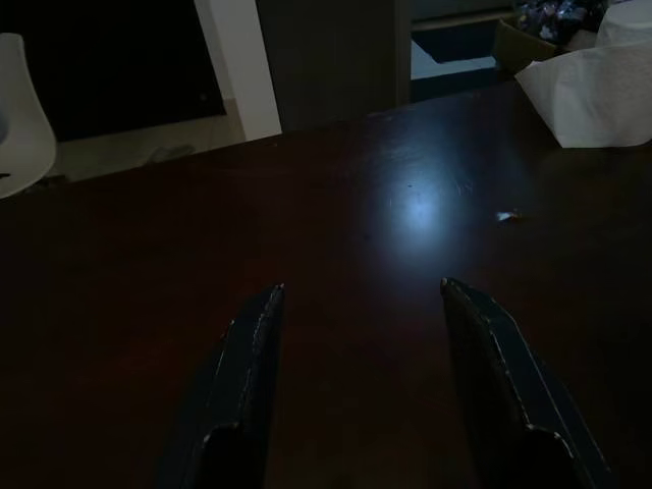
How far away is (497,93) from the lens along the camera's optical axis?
48.7 cm

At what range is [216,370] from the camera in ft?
0.249

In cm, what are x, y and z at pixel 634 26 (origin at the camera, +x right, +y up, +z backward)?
(26.1, 18.6, -36.1)

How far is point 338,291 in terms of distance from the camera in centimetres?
28.2

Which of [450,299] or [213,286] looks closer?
[450,299]

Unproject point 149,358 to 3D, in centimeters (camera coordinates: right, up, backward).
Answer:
(-11.3, -7.2, -26.3)

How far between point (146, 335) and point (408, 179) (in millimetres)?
246

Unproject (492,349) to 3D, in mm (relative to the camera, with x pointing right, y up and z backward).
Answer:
(31, -20, -79)

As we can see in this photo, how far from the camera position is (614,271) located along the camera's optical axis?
0.265m

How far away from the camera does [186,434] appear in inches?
2.55

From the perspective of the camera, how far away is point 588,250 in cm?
28.3

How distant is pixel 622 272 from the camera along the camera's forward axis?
0.264m

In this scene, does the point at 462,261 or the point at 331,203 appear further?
the point at 331,203

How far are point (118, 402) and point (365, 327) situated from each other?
0.149 metres

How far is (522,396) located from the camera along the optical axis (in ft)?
0.229

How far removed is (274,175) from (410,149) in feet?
0.449

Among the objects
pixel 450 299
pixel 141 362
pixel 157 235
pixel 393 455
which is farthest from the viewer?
pixel 157 235

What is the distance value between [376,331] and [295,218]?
13.8cm

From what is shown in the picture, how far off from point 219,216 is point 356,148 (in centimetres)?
15.8

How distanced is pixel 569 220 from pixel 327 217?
18.4 cm

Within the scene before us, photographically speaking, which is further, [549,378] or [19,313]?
[19,313]

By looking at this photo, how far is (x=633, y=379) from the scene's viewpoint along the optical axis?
210 millimetres

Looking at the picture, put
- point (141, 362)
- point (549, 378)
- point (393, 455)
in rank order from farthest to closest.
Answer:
point (141, 362), point (393, 455), point (549, 378)
